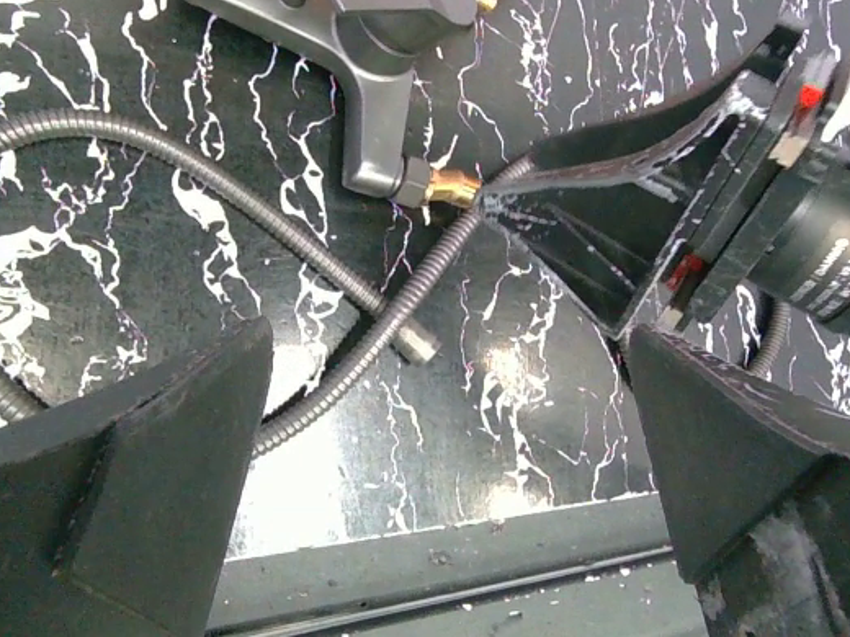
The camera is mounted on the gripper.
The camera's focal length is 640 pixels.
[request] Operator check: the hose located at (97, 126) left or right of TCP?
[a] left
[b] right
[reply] a
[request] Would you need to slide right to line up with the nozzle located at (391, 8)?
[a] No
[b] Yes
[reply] a
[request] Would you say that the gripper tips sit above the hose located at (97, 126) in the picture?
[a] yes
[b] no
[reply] b
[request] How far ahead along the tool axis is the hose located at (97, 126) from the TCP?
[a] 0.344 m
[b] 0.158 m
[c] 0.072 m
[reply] b
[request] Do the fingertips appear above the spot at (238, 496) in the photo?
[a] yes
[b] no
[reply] a
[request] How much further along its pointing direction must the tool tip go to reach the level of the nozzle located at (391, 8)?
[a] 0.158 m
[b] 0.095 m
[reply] a
